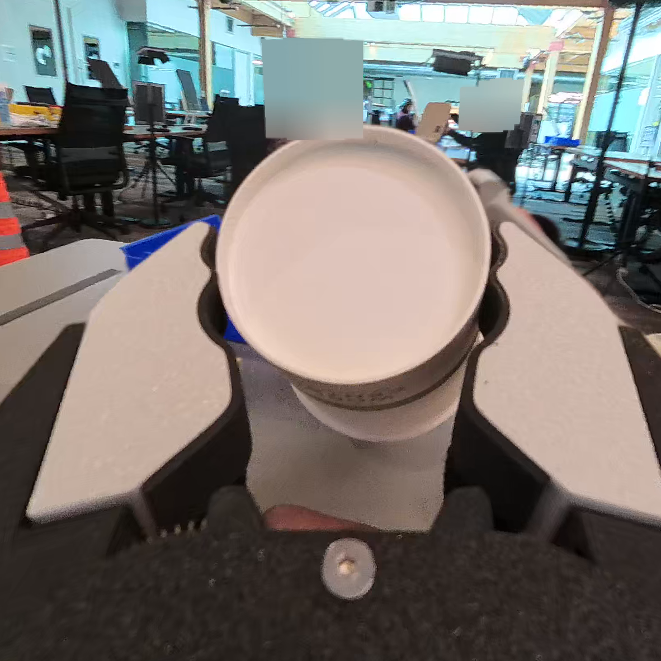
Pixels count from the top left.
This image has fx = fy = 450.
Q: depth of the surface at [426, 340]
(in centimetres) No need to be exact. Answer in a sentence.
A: The range from the camera to the surface at [426, 340] is 10 cm.
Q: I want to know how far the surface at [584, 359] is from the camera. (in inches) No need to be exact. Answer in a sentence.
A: The surface at [584, 359] lies at roughly 3 in from the camera.
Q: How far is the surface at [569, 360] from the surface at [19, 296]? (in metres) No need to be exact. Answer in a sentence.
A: Between the surface at [569, 360] and the surface at [19, 296], the distance is 0.75 m.
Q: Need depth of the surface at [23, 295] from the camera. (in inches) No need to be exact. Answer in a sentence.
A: The camera is separated from the surface at [23, 295] by 26 in.
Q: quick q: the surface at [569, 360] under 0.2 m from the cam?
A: yes
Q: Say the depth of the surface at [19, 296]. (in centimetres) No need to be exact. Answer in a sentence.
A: The estimated depth of the surface at [19, 296] from the camera is 65 cm.
